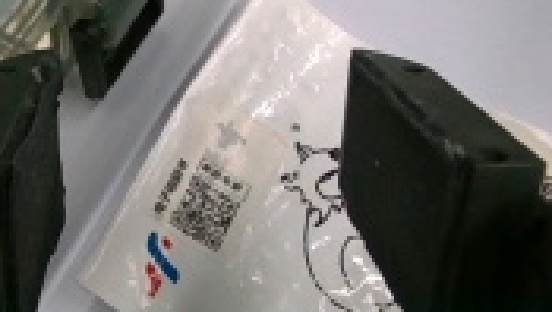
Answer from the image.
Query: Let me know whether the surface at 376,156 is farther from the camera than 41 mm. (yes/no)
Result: Yes
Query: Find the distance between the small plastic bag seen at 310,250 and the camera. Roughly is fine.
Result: 137 mm
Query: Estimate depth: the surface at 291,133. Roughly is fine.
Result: 146 mm
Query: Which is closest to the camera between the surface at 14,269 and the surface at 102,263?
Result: The surface at 14,269
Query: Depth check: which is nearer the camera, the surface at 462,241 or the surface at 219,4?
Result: The surface at 462,241
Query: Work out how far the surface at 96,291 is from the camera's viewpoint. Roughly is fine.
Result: 121 mm
